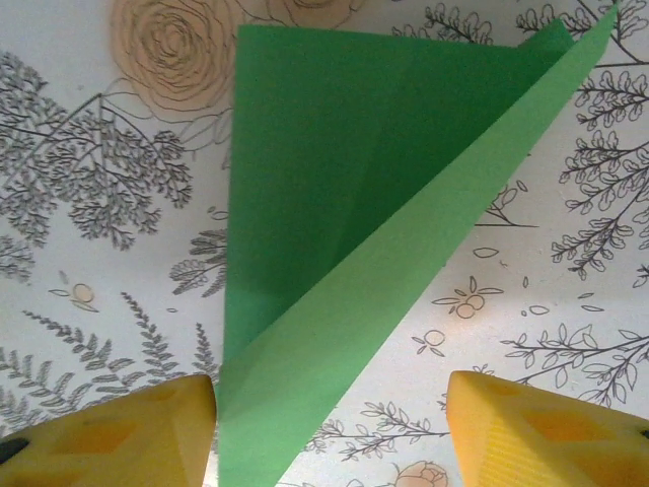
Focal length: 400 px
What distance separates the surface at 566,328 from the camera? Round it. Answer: Approximately 11 cm
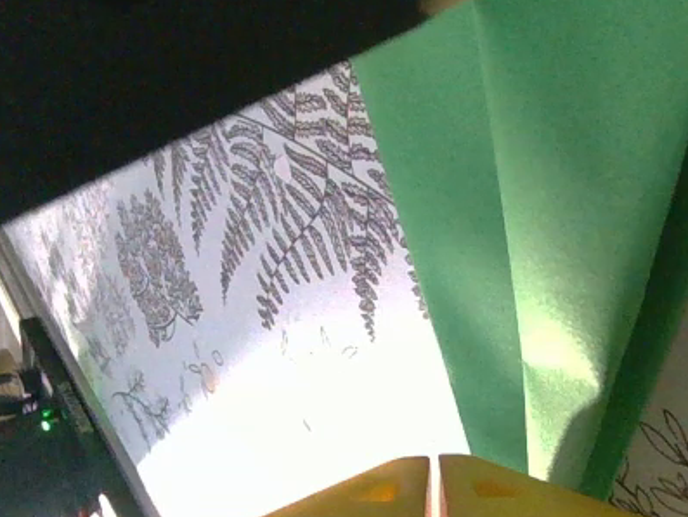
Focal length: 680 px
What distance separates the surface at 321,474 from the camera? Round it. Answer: Approximately 16 cm
